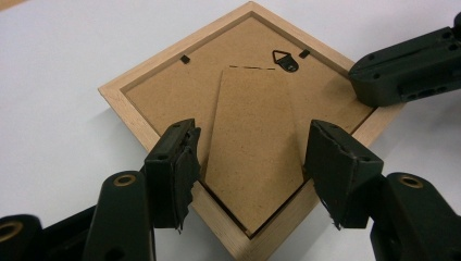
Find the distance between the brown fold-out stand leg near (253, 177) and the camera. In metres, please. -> Maybe 0.099 m.
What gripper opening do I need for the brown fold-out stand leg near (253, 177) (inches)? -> About 1.4 in across.
